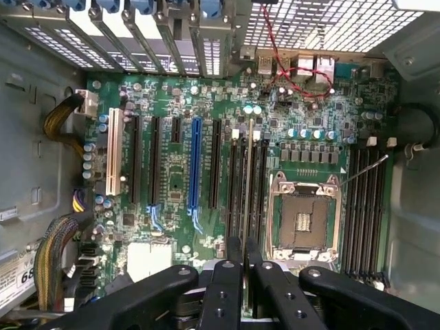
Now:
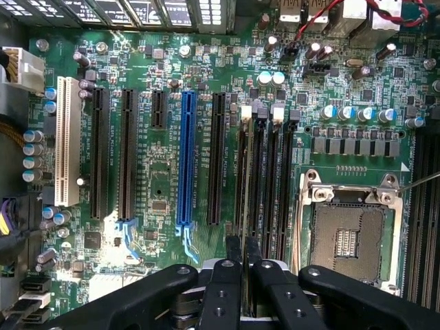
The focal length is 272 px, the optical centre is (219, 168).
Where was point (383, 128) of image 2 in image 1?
[328, 143]
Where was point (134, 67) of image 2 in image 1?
[159, 100]
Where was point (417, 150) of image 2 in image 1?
[351, 159]
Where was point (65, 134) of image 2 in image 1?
[114, 146]
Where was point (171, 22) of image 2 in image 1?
[185, 70]
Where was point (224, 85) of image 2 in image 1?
[221, 114]
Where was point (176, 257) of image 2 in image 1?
[186, 231]
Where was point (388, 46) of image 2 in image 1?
[330, 90]
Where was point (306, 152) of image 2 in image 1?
[276, 160]
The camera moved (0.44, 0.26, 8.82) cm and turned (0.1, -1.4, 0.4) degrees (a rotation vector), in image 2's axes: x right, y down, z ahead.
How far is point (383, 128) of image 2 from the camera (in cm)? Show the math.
Same point in image 1: (328, 143)
Lens distortion: small
Without the rotation = (328, 143) rotated by (-0.1, 1.4, -0.4) degrees = (336, 142)
Shift in x = 336 − 383 = -47 px
Pixels from centre = 336 − 219 = 117 px
Depth = (focal length × move right − pixels from centre × move ahead) / shift = (272 × 0.44 − 117 × 8.82) / (-47) = (119.68 − 1031.94) / (-47) = -912.26 / (-47) = 19.4 cm
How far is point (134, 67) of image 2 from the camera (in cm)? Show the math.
Same point in image 1: (159, 100)
Lens distortion: small
Without the rotation = (159, 100) rotated by (-0.1, 1.4, -0.4) degrees = (165, 101)
Shift in y = 101 − 67 = 34 px
Pixels from centre = 101 − 168 = -67 px
Depth = (focal length × move down − pixels from centre × move ahead) / shift = (272 × 0.26 − (-67) × 8.82) / 34 = (70.72 − (-590.94)) / 34 = 661.66 / 34 = 19.5 cm
